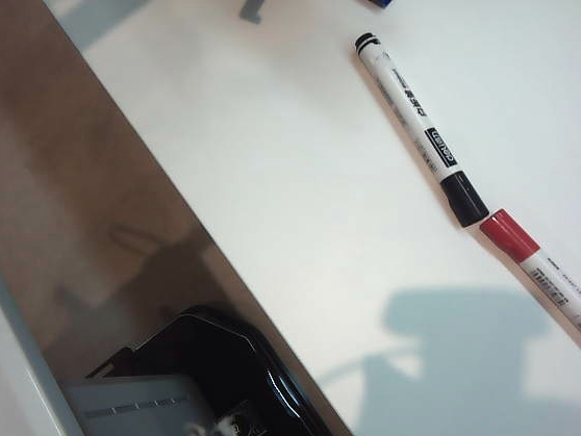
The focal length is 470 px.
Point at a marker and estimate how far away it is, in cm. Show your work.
Location: (466, 203)
Edges: (363, 34), (476, 220)
Apparent size = √((476 - 363)² + (220 - 34)²) = 218 px
Physical size ≈ 14.4 cm
Depth = focal length × physical size / apparent size = 470 × 14.4 / 218 = 31.0 cm
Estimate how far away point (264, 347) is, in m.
1.05
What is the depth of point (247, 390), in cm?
98.7
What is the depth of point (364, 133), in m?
0.32
